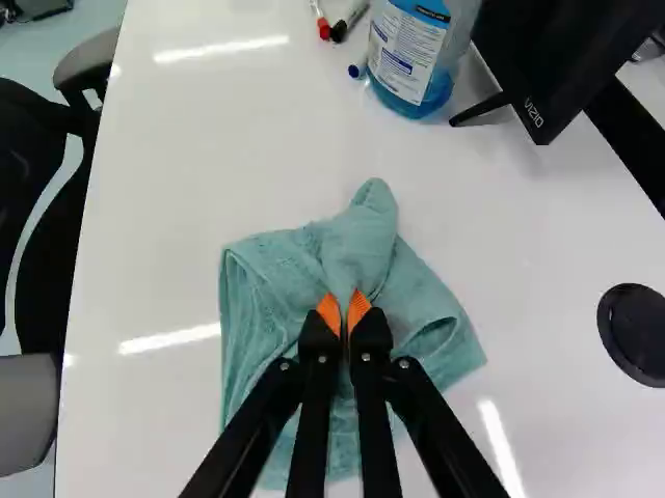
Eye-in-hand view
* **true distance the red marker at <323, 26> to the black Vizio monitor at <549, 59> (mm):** 286
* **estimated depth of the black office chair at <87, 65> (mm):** 411
